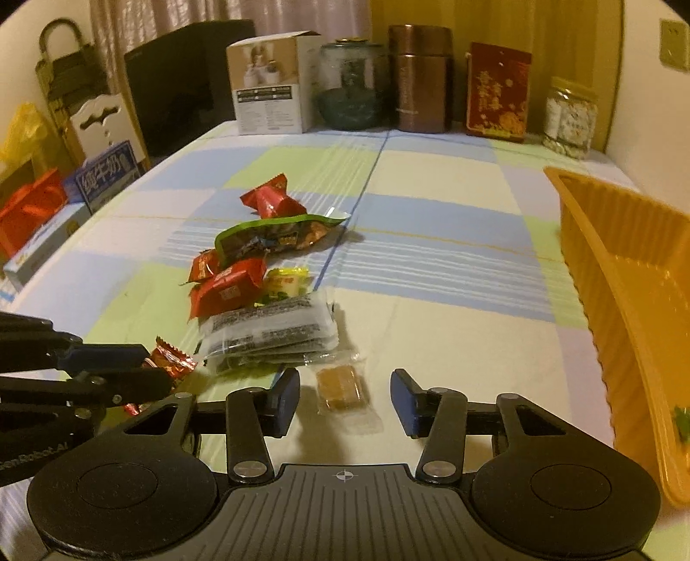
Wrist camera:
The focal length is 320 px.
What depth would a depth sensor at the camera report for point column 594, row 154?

17.6 inches.

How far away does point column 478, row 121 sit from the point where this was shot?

17.5 inches.

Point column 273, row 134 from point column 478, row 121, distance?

14.0 inches.

